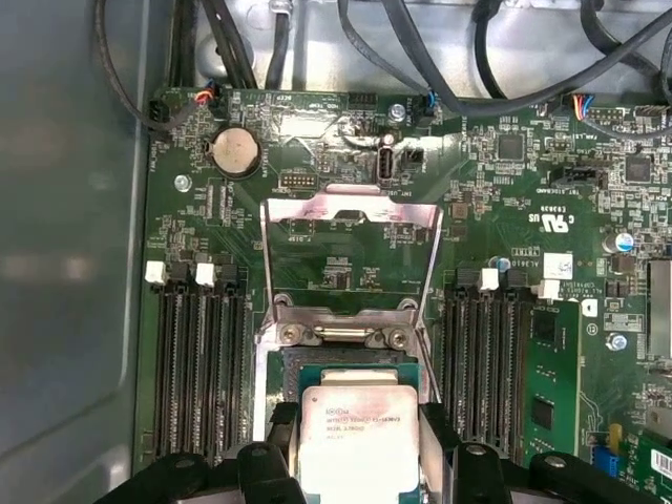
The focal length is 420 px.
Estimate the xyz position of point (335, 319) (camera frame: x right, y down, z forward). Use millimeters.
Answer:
(1, 27, 179)

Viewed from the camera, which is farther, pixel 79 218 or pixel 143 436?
pixel 143 436

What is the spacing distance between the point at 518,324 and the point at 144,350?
0.162 meters

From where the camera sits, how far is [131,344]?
178 mm

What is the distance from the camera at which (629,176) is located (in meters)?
0.185

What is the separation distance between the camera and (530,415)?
171 mm

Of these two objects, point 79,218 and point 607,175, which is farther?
point 607,175

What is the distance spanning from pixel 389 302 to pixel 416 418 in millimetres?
50

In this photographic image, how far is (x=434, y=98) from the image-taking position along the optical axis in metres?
0.166

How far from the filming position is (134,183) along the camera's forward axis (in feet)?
0.588

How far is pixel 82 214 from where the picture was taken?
14.3 cm

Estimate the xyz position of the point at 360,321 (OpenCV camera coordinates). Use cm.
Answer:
(1.2, 2.8, 17.9)

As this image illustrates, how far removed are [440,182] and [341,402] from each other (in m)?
0.103

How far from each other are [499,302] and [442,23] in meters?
0.137

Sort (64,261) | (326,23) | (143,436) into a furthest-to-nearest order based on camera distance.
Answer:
(326,23)
(143,436)
(64,261)

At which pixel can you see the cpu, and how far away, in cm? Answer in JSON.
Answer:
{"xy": [358, 446], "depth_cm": 15.2}

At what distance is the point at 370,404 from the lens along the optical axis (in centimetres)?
15.4

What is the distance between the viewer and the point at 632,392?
182 millimetres
